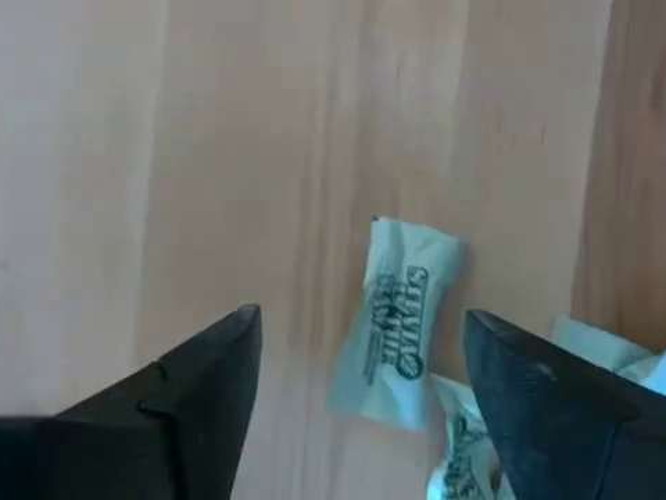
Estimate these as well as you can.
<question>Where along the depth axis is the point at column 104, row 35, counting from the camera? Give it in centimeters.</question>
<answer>14</answer>
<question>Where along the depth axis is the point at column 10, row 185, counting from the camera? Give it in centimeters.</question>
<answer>14</answer>
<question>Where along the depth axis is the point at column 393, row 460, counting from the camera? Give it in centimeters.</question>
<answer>14</answer>
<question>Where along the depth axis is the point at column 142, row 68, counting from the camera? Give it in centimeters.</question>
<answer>14</answer>
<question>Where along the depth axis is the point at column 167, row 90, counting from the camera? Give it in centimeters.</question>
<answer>14</answer>
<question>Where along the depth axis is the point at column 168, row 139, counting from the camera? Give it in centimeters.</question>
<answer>14</answer>
